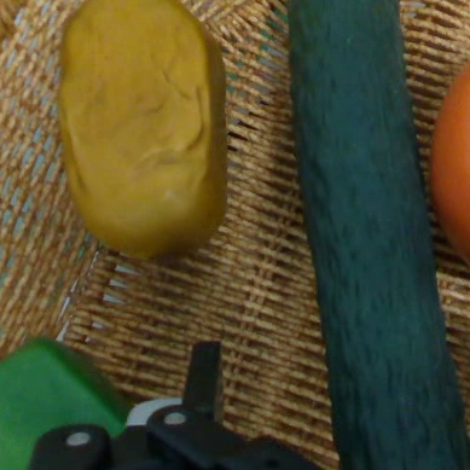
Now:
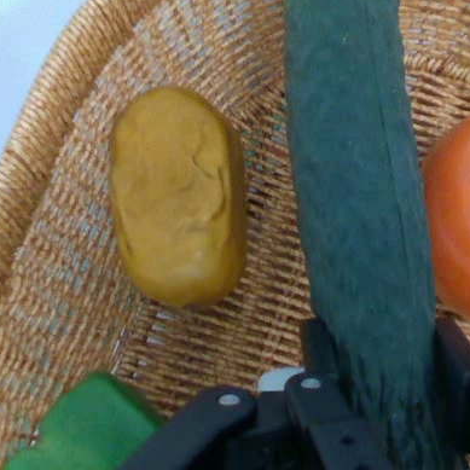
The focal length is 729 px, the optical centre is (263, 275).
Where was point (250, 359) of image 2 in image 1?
[228, 324]
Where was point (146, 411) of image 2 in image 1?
[97, 387]
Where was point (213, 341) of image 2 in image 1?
[183, 301]
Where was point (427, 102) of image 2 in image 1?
[443, 21]
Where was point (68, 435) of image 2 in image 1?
out of view
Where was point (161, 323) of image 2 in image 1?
[121, 277]
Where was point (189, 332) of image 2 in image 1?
[154, 290]
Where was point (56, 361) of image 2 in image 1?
out of view
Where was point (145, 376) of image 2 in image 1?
[100, 341]
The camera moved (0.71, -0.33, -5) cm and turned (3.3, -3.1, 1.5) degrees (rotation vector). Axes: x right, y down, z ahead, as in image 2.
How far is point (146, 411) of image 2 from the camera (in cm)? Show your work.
Match in image 1: (97, 387)
Lens distortion: small
With the camera's turn undone = (97, 387) rotated by (-3.3, 3.1, -1.5) degrees = (140, 433)
Shift in y = 433 - 411 = 22 px
Pixels from centre = 433 - 275 = 158 px
Depth = (focal length * move down - pixels from centre * move ahead) / shift = (729 * (-0.33) - 158 * (-5)) / 22 = (-240.57 - (-790)) / 22 = 549.43 / 22 = 25.0 cm
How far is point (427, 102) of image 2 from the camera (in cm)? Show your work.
Match in image 1: (443, 21)
Lens distortion: small
With the camera's turn undone = (443, 21) rotated by (-3.3, 3.1, -1.5) degrees = (476, 59)
Shift in x = 476 - 427 = 49 px
Pixels from centre = 476 - 263 = 213 px
Depth = (focal length * move right - pixels from centre * move ahead) / shift = (729 * 0.71 - 213 * (-5)) / 49 = (517.59 - (-1065)) / 49 = 1582.59 / 49 = 32.3 cm
